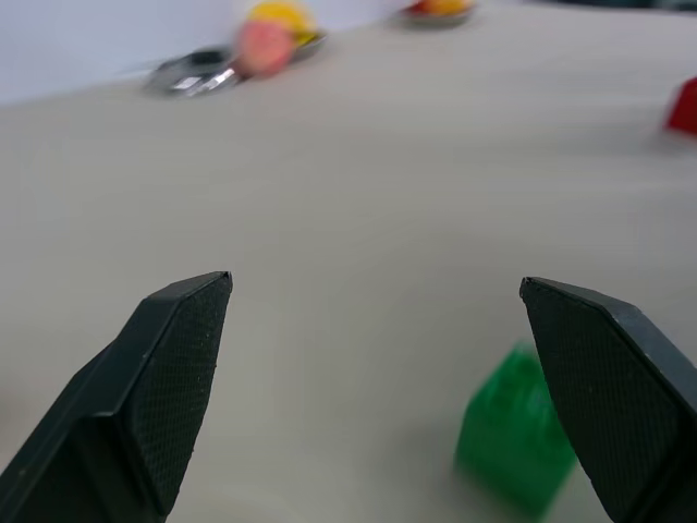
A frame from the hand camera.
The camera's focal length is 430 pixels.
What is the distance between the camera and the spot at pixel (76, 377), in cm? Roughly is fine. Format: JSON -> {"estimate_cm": 6}
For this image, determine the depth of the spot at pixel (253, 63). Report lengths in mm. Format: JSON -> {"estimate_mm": 535}
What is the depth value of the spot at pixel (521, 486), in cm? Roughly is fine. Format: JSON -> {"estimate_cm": 13}
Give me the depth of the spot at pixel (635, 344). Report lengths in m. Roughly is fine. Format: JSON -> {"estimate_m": 0.07}
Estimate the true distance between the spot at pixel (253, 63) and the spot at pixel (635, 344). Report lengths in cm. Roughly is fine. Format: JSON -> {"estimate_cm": 56}
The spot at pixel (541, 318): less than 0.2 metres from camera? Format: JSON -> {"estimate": true}
